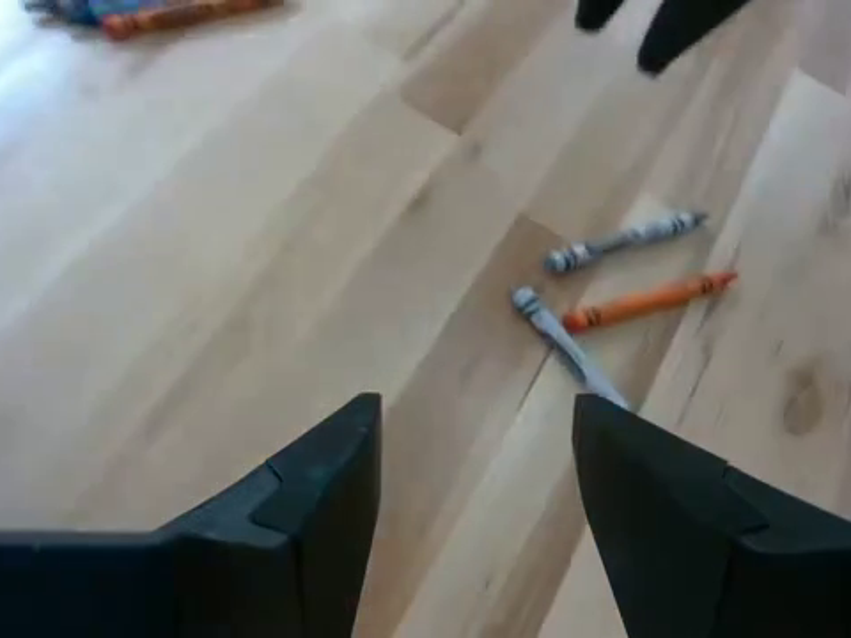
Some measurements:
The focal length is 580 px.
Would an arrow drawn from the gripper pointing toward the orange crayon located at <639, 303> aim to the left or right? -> right
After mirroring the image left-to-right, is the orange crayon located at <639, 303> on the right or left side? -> left
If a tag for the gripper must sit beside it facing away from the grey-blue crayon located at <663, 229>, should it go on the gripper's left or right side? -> left
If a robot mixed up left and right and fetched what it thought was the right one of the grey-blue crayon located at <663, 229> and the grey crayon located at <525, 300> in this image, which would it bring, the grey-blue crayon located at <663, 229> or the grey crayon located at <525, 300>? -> the grey crayon
